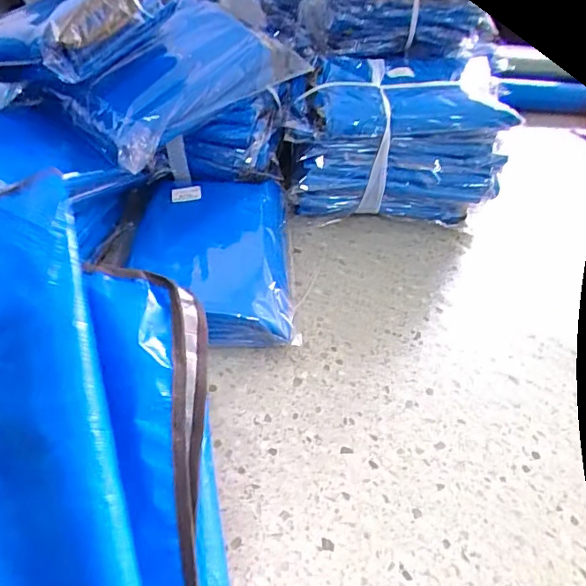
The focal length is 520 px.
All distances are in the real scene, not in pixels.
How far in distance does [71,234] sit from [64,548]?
0.190 m

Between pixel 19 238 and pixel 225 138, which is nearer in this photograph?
pixel 19 238

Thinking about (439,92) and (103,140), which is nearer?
(103,140)

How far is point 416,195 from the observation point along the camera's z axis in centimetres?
77.7

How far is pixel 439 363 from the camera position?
60.8cm

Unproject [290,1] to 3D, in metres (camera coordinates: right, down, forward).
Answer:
(-0.003, -0.428, 0.762)

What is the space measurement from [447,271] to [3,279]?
56.8 cm

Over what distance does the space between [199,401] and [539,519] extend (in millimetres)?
328

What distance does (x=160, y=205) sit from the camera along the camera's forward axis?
0.742 m

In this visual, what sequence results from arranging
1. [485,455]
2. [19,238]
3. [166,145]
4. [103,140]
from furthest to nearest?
1. [166,145]
2. [103,140]
3. [485,455]
4. [19,238]

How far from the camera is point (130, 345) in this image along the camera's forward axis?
1.251ft

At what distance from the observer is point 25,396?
0.298m

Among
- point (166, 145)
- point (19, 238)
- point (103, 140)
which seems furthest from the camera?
point (166, 145)

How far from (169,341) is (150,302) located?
0.039 meters

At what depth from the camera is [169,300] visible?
1.399 ft

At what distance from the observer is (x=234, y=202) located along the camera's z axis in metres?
0.748

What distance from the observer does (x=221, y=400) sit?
545 mm

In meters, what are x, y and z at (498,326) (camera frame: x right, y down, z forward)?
(0.266, 0.044, 0.675)

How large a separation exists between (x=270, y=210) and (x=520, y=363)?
39.8 cm

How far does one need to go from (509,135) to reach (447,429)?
30.46 inches

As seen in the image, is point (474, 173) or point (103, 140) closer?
point (103, 140)

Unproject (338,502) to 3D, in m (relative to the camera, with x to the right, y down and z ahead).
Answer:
(0.041, 0.190, 0.472)

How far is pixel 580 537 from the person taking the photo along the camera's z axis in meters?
0.466
